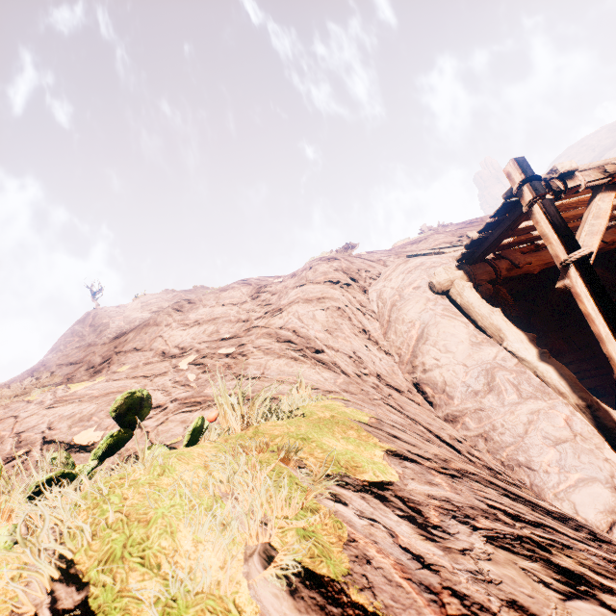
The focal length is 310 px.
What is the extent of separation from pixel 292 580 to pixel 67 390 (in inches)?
272

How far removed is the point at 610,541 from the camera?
1402 millimetres

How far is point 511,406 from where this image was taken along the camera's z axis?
403cm

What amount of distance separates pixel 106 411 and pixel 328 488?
4528 mm

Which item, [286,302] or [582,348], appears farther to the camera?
[582,348]

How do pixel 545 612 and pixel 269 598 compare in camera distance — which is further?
pixel 545 612

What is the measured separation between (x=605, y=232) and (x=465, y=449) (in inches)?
237

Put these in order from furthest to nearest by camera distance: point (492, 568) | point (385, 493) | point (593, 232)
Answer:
point (593, 232) → point (385, 493) → point (492, 568)

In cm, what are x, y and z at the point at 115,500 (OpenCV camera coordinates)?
(-53, 53, 84)

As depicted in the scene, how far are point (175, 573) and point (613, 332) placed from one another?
445cm

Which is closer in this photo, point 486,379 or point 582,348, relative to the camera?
point 486,379

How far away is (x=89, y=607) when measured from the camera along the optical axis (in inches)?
24.5

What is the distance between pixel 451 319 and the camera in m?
5.45

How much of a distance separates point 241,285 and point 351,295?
14.4 feet

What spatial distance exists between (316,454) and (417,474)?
1.62ft

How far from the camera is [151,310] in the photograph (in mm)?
31625

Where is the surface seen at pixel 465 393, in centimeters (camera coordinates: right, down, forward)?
(225, 122, 441)

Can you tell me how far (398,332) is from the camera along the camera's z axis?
229 inches

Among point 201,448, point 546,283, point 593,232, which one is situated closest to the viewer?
point 201,448

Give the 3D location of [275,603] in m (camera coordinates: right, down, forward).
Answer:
(-0.07, 0.67, 0.70)

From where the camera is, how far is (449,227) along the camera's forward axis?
37.5 feet

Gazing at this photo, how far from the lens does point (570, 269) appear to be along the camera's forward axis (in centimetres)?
368

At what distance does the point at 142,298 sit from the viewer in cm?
3412
